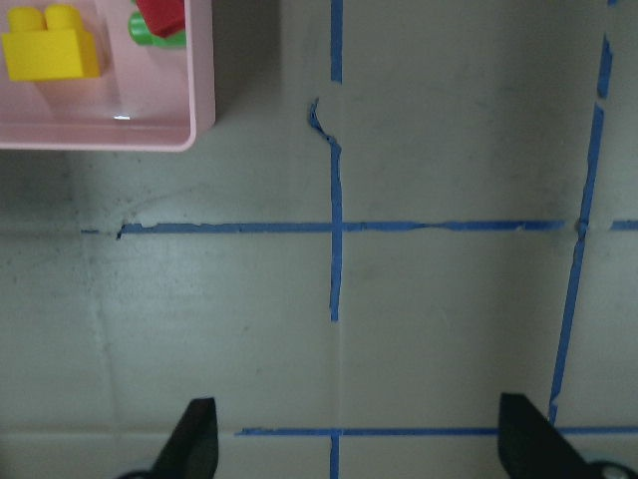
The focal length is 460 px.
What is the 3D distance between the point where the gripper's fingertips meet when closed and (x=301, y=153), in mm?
304

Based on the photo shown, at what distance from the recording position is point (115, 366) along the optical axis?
0.49 metres

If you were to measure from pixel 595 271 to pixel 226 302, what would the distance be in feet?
1.22

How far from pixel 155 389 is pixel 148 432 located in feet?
0.19

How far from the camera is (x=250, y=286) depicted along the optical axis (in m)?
0.47

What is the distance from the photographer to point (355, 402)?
0.51 meters

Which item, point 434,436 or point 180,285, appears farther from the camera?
point 434,436

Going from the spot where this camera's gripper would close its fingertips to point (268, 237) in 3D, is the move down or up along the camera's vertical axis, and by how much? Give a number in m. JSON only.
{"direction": "up", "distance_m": 0.059}

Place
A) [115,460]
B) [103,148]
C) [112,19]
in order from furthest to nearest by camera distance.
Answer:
[115,460], [112,19], [103,148]

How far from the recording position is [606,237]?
0.45 meters

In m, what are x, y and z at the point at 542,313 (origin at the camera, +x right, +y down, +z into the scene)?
(0.224, 0.080, 0.474)

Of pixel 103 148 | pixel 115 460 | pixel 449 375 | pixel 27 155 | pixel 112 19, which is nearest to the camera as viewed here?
pixel 103 148

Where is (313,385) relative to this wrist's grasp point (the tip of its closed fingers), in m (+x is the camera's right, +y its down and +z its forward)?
(-0.023, 0.101, 0.339)

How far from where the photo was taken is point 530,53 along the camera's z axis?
1.323ft

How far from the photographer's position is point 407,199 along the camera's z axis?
441 millimetres

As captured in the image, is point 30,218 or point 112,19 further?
point 30,218

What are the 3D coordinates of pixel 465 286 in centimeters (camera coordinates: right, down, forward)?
(14.1, 5.1, 46.6)

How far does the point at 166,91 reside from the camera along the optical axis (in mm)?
413

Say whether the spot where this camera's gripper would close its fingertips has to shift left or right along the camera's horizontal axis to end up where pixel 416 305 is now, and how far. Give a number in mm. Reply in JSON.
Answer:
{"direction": "right", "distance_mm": 82}

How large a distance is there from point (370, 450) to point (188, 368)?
224 millimetres

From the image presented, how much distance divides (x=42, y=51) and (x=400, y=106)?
30.4 cm

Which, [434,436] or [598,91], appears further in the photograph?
[434,436]

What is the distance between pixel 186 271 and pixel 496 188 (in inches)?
12.35

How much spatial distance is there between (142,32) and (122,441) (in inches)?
16.99

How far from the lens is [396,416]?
509 millimetres

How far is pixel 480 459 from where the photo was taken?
525 millimetres

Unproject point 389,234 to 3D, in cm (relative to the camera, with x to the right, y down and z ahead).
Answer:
(6.3, -0.2, 45.1)
